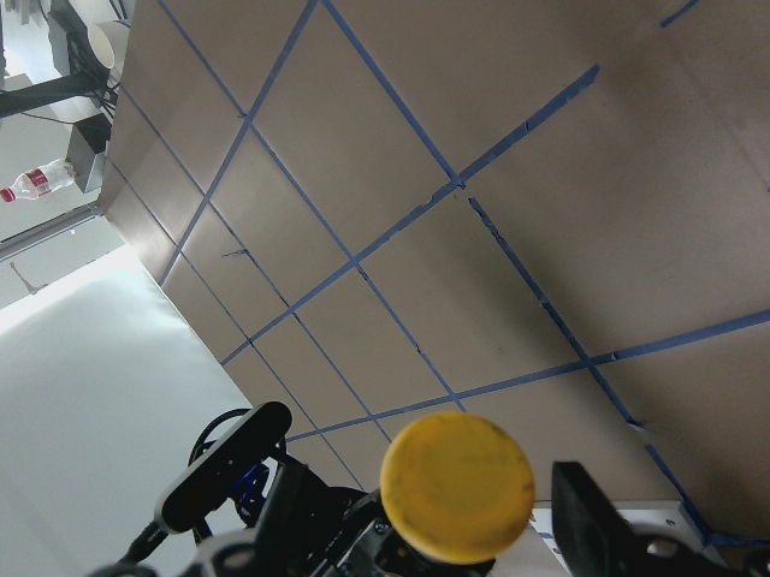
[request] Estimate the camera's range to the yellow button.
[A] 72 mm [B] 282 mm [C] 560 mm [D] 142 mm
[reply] D
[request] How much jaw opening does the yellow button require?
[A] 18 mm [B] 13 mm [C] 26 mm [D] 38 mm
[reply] D
